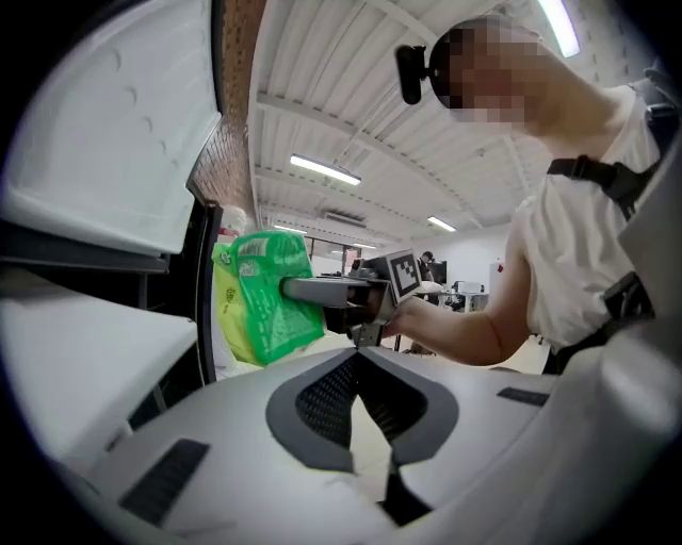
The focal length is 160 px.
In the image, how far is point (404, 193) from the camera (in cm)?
284.7

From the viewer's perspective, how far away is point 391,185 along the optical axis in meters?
2.688

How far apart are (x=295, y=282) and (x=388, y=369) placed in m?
0.137

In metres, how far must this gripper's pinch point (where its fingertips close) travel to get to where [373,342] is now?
0.132

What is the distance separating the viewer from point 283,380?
62 millimetres

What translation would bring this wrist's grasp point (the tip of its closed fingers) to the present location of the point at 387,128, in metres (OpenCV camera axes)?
(0.466, -1.809, 1.499)

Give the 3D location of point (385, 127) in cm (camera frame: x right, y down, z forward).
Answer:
(44.5, -176.3, 160.1)

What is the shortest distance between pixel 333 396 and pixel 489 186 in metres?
3.643

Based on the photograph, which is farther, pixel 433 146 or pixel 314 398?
pixel 433 146

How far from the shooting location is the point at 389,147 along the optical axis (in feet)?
6.264

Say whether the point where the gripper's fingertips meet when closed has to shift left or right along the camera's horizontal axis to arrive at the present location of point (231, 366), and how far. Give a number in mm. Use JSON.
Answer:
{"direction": "left", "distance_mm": 893}

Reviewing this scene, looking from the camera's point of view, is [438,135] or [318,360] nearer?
[318,360]

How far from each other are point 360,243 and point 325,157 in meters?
2.642

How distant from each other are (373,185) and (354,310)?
118.12 inches

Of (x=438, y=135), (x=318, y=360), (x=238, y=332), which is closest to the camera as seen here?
(x=318, y=360)

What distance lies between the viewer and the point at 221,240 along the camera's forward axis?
0.946 meters

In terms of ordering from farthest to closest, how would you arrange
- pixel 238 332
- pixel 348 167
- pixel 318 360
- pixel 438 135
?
pixel 348 167
pixel 438 135
pixel 238 332
pixel 318 360

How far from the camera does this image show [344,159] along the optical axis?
7.121ft

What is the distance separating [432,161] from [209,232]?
278.9 centimetres

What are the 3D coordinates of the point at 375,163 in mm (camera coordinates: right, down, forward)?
(403, -1619, 2215)

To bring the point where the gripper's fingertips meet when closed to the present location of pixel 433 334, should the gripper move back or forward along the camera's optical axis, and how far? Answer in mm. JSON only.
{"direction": "forward", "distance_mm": 129}

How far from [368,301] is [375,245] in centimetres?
441.0

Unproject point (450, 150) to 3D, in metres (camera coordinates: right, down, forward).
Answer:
(1.419, -1.654, 1.737)

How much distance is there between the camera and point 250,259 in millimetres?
162

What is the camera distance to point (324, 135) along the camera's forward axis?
5.756ft

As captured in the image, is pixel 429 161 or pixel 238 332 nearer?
pixel 238 332

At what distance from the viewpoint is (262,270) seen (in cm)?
16.7
